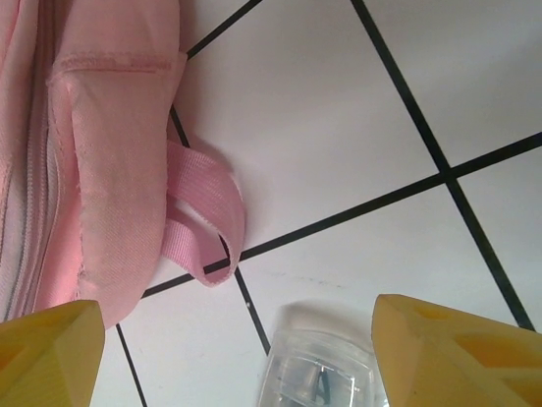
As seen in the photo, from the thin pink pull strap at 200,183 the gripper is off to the right.
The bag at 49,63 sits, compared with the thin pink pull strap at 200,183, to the left in the photo.
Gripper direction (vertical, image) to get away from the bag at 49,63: down.
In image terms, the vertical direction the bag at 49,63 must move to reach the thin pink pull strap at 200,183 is down.
